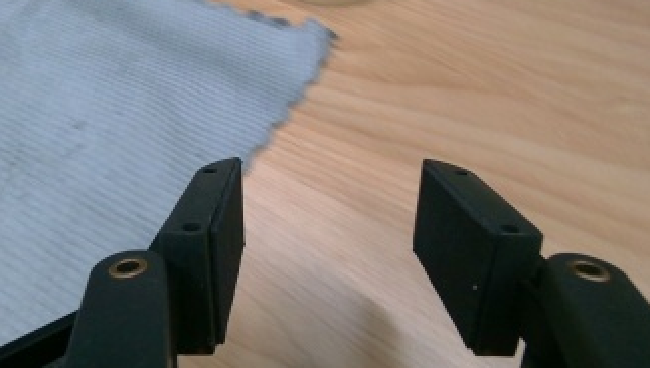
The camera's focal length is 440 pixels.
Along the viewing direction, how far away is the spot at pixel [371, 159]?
158 mm
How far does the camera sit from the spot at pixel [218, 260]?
75 mm
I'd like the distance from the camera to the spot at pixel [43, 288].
122 mm
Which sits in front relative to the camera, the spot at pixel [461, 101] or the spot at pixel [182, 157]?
the spot at pixel [182, 157]
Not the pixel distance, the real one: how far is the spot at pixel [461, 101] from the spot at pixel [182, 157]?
112 mm
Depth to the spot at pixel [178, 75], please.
178 mm
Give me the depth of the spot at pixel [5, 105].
162 mm
